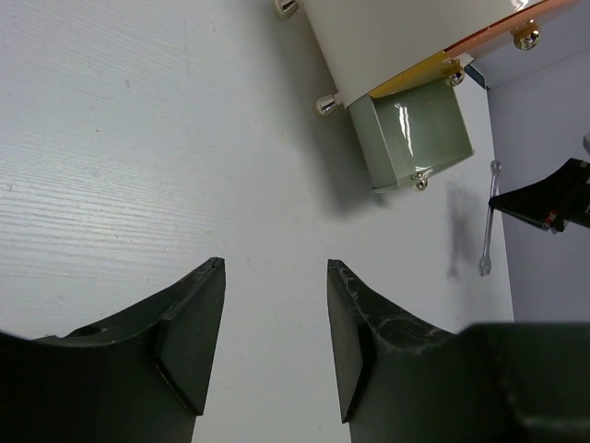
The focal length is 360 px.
The camera is separated from the spot at pixel (332, 246) by 0.432m.
The distance between the lens and the spot at pixel (403, 151) is 0.430m.
As the crow flies, the spot at pixel (332, 246) to the spot at pixel (241, 406) is 0.198m.
